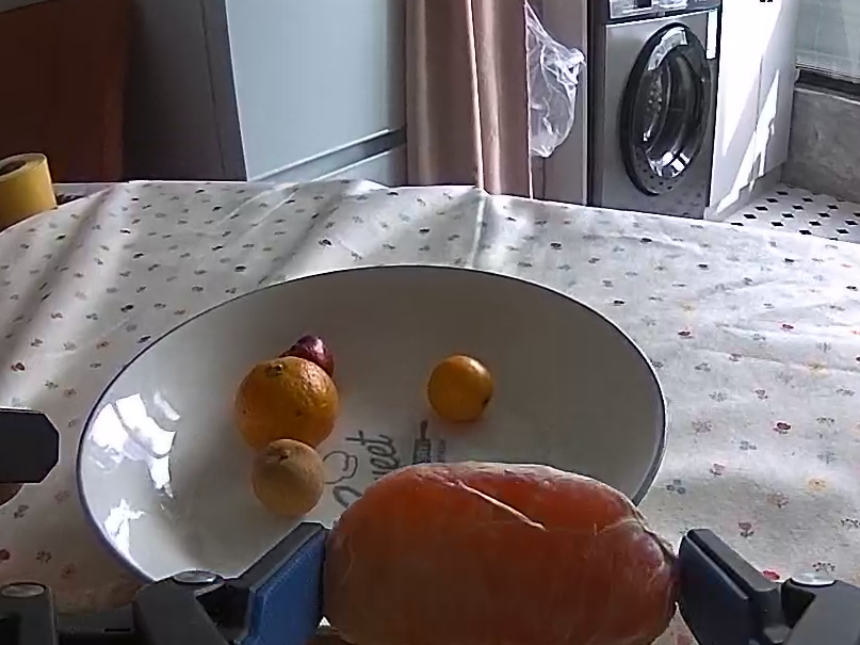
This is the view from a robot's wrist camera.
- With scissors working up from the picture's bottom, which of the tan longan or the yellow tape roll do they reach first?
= the tan longan
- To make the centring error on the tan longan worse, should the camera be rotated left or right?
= right
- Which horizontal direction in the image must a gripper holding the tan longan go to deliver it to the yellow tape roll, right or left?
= left
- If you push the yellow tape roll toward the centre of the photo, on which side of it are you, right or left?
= left
